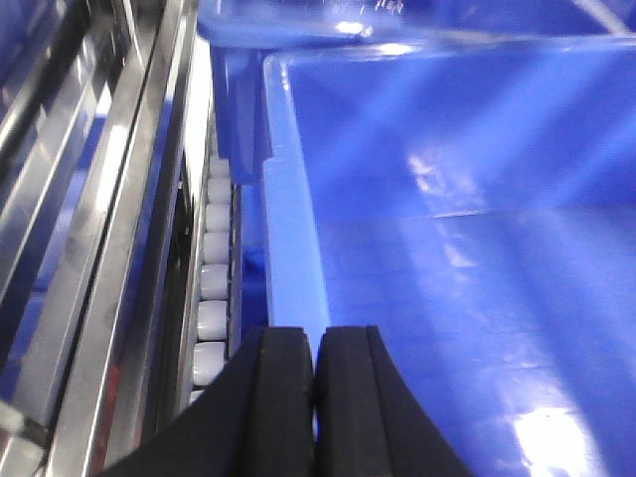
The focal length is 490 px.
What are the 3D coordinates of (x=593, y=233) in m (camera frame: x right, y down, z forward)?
(0.270, 0.015, 0.464)

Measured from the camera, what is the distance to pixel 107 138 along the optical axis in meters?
0.523

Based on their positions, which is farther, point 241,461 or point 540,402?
point 540,402

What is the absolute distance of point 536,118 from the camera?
1.323 feet

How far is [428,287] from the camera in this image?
415 millimetres

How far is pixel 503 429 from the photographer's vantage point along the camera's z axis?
33.5 cm

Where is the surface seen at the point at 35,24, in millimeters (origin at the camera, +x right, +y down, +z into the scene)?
(-355, -253, 652)

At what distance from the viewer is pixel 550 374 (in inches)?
14.27

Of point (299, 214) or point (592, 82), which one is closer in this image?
point (299, 214)

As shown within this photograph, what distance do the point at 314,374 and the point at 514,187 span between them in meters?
0.397

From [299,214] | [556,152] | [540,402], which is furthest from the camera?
[556,152]

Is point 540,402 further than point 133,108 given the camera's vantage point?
No

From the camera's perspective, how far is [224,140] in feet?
1.521

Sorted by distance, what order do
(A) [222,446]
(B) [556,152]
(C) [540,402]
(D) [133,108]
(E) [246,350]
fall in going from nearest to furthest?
(A) [222,446], (E) [246,350], (C) [540,402], (B) [556,152], (D) [133,108]

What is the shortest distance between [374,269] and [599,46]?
9.60 inches

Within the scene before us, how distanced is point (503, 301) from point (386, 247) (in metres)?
0.107

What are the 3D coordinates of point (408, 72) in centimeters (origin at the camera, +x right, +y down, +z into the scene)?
(7.6, -10.7, 36.4)

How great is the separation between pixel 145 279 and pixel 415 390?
9.45 inches

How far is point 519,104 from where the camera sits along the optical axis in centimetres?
39.1

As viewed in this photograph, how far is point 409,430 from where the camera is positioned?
79 millimetres

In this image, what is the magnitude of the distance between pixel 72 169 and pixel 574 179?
0.477m

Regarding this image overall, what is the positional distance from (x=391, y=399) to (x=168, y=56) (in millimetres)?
675

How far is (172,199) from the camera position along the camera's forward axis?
0.496 metres
